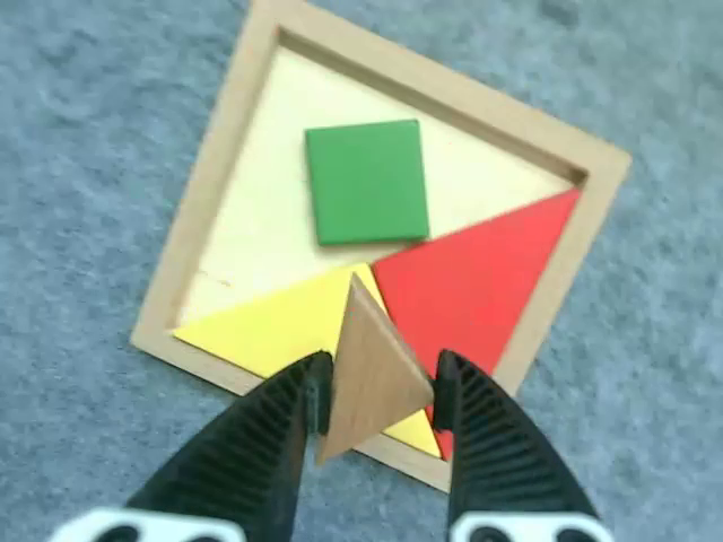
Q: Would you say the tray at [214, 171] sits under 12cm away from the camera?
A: no
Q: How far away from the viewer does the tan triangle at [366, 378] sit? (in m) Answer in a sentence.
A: The tan triangle at [366, 378] appears at a camera distance of 0.112m.
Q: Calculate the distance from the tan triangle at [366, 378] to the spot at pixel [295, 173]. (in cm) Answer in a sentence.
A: Measured point to point, the tan triangle at [366, 378] and the spot at pixel [295, 173] are 7.9cm apart.
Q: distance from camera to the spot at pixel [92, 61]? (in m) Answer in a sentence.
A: The spot at pixel [92, 61] sits 0.163m from the camera.
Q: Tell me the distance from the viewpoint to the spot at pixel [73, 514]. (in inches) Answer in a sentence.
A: The spot at pixel [73, 514] is at a depth of 7.3in.
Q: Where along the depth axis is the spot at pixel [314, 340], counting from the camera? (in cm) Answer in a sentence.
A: The distance between the lens and the spot at pixel [314, 340] is 16.3cm.
